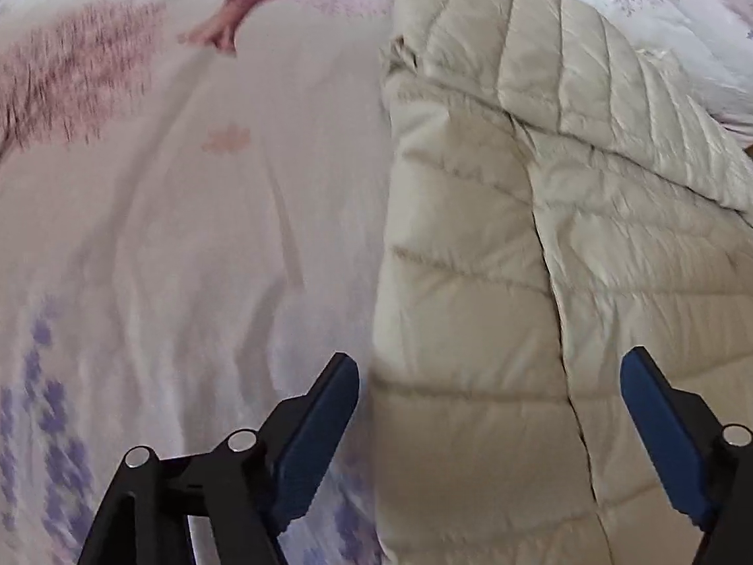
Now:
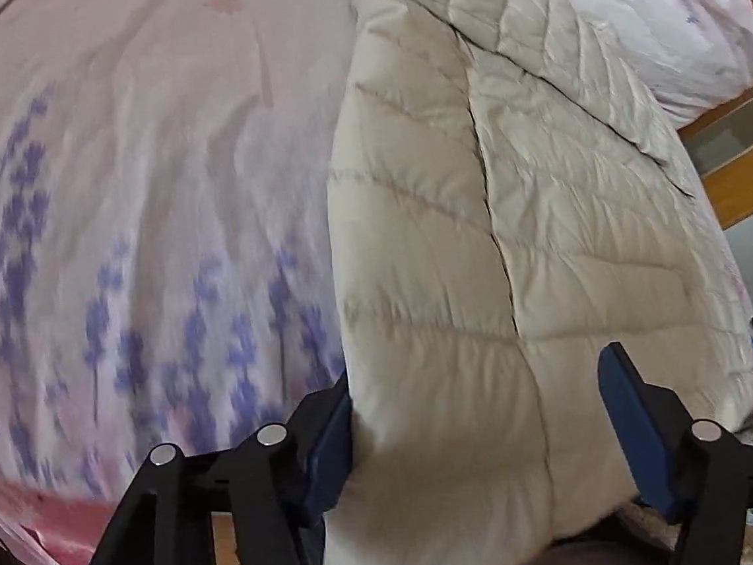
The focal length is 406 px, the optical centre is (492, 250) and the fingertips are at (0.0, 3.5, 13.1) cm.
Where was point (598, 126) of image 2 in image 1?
[676, 192]
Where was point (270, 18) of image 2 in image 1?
[285, 150]
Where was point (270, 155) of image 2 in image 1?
[308, 358]
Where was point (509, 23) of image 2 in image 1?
[569, 92]
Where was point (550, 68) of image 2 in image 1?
[620, 139]
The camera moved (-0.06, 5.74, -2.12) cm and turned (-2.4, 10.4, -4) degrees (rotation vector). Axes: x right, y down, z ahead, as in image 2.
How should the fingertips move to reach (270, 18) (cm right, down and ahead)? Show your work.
In image 1: (285, 150)
Lens distortion: too large to triangulate
Depth by eye ≈ 14.8 cm
Right of the camera ≈ -10.5 cm
Down from the camera ≈ -11.0 cm
Offset = (right, down, depth) − fingertips = (-10.5, -11.0, 14.8) − (0.0, 3.5, 13.1) = (-10.5, -14.5, 1.7) cm
Would closing now pinch that exact spot? no
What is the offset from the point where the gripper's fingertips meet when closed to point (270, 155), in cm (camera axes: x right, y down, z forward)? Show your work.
In image 1: (308, 358)
Lens distortion: too large to triangulate
Depth by eye ≈ 12.3 cm
Right of the camera ≈ -7.7 cm
Down from the camera ≈ -3.3 cm
Offset = (right, down, depth) − fingertips = (-7.7, -3.3, 12.3) − (0.0, 3.5, 13.1) = (-7.7, -6.8, -0.8) cm
Would closing now pinch that exact spot? no
